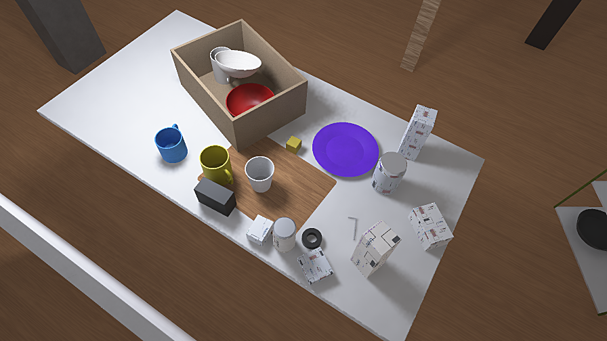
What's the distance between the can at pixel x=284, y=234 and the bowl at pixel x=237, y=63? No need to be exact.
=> Going straight from the can at pixel x=284, y=234 to the bowl at pixel x=237, y=63 covers 0.7 m.
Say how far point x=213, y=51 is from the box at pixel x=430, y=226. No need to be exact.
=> The vector from point x=213, y=51 to the box at pixel x=430, y=226 has a length of 1.0 m.
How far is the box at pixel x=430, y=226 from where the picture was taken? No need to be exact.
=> Measured from the camera, the box at pixel x=430, y=226 is 1.1 m away.
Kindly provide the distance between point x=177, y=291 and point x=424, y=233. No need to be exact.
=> Point x=177, y=291 and point x=424, y=233 sit about 1.2 m from each other.
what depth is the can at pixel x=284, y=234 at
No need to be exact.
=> From where the picture was taken, the can at pixel x=284, y=234 is about 1.0 m away.
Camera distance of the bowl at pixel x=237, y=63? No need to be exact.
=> The bowl at pixel x=237, y=63 has a depth from the camera of 1.4 m.
